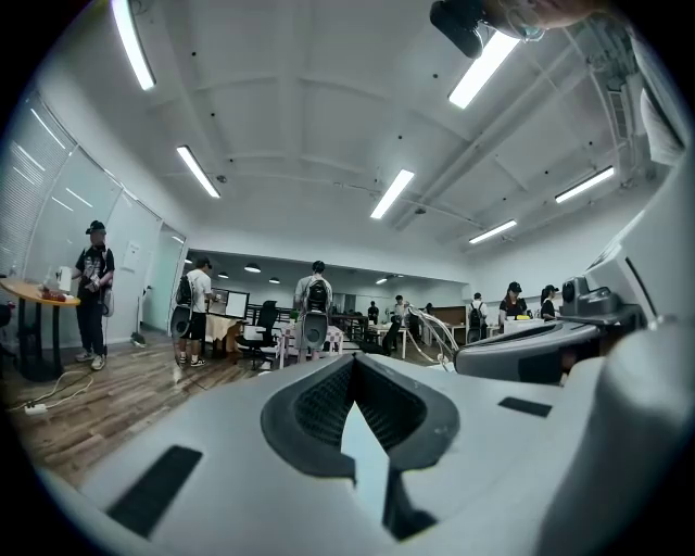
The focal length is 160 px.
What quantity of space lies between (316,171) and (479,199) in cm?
330.3

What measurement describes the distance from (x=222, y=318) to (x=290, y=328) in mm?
1105

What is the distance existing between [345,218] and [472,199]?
9.408 feet

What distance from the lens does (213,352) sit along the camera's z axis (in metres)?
2.153

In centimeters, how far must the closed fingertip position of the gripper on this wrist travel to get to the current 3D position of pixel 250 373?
267.9

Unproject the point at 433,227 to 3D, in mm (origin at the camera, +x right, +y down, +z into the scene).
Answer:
(2208, -1267, 3952)

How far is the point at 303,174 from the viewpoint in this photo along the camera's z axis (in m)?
2.859

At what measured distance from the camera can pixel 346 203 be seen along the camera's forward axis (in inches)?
142.58

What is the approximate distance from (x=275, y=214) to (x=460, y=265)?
534.7 centimetres

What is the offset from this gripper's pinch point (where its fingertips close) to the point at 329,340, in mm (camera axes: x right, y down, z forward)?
(-314, 925, 2242)

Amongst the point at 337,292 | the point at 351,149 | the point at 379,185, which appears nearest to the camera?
the point at 351,149

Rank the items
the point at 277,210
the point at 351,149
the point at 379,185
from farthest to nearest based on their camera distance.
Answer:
the point at 277,210
the point at 379,185
the point at 351,149

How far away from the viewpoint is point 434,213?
11.183 feet

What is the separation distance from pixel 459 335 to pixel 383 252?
3686mm

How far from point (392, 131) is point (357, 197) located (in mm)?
1607

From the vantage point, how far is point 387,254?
3969 mm

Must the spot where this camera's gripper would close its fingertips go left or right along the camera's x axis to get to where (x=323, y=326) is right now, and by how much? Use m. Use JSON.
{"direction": "left", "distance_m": 0.333}

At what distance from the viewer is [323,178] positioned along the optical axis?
295.1 centimetres

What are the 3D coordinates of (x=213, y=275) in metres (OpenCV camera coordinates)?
(-4.438, -0.006, 4.427)

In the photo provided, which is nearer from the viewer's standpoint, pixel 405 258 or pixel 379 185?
pixel 379 185

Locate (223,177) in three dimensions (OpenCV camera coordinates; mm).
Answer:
(-1845, -1429, 1820)

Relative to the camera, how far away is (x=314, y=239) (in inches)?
142.45

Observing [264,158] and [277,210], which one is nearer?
[264,158]

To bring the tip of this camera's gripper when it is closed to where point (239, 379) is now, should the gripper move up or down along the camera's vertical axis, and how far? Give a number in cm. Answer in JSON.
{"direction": "down", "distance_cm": 129.8}

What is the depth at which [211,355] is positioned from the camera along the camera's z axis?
211.5 cm

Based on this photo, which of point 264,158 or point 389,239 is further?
point 389,239

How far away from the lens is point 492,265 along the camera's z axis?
3.695 meters
